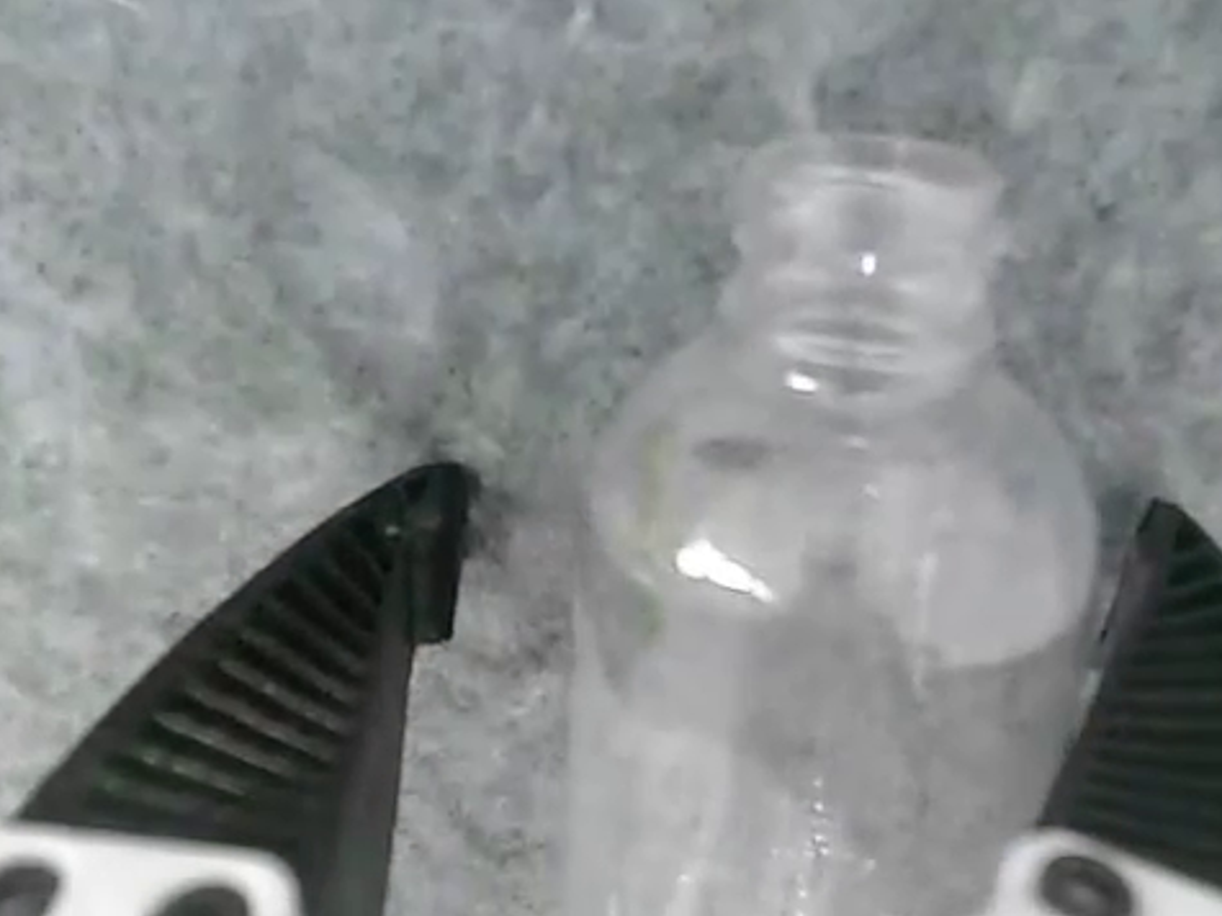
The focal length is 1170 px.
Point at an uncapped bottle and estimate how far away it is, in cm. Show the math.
Pixel: (832, 559)
Edges: (582, 521), (1101, 539)
Span in the image = √((1101 - 582)² + (539 - 521)²) = 519 px
Real span ≈ 4.9 cm
Distance = focal length × real span / span in the image = 1170 × 4.9 / 519 = 11.0 cm
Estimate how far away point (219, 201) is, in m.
0.106
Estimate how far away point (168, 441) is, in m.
0.116
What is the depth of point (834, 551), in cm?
10.6
